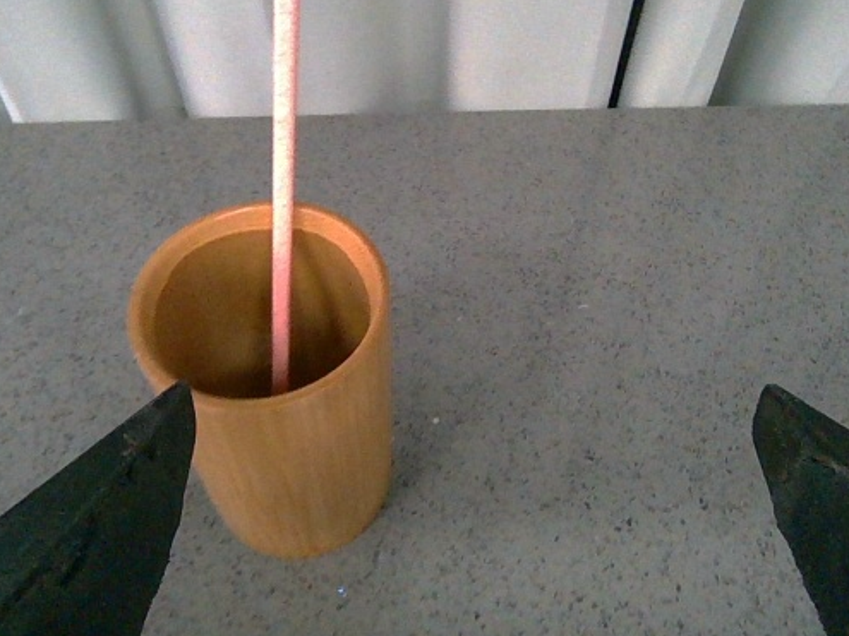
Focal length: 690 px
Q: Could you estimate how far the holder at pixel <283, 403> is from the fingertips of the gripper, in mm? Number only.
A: 96
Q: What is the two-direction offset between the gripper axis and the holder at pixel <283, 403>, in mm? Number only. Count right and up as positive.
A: -41, -59
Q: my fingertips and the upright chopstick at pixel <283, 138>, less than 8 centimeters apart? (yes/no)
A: No
